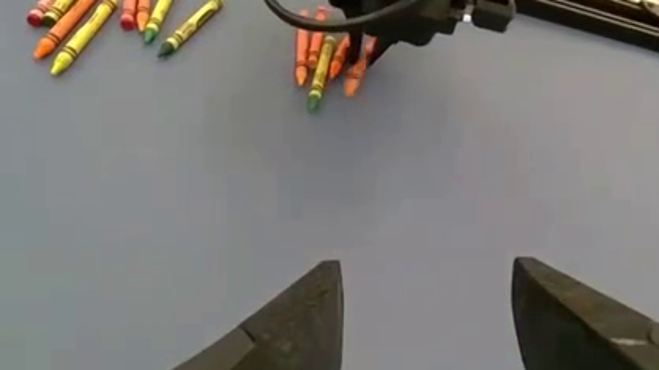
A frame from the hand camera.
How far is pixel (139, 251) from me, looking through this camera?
About 11.0 inches.
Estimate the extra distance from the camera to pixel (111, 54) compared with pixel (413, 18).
About 2.4 inches.
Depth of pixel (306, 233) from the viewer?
About 12.2 inches.
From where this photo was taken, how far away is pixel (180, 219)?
About 11.7 inches.
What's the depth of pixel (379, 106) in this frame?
About 15.6 inches.
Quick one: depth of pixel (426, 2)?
About 11.7 inches.
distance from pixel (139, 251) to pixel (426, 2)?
About 8.4 inches.
